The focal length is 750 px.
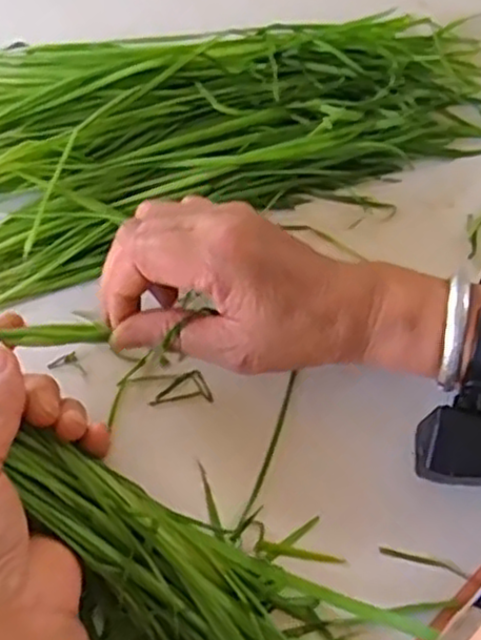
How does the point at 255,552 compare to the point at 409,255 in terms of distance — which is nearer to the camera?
the point at 255,552

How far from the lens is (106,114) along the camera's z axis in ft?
1.371

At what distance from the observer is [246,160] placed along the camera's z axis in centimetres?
41.6

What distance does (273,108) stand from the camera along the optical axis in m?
0.422

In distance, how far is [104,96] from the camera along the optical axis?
0.422 metres

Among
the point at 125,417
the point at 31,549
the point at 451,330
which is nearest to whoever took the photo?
the point at 31,549

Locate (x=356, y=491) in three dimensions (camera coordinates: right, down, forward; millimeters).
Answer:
(57, 83, 367)

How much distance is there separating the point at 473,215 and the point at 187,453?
0.211 m

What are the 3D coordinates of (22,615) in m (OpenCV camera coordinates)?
(-0.077, 0.105, 0.281)

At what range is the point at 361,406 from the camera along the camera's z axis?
0.381 metres

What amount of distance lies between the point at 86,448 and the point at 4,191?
0.150 m

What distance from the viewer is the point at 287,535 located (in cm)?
35.8

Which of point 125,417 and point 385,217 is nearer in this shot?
point 125,417

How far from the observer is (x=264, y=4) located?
1.700 feet

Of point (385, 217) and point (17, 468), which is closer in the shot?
point (17, 468)

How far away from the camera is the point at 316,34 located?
43.5 cm

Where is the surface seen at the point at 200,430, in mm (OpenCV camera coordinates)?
(-18, 53, 372)

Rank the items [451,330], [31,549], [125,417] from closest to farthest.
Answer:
1. [31,549]
2. [451,330]
3. [125,417]

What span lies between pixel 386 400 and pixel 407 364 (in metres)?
0.045

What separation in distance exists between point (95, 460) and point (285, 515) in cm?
9.4

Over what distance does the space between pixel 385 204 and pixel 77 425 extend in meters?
0.214

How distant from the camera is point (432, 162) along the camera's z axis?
1.416 ft

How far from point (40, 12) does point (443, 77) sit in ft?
0.887
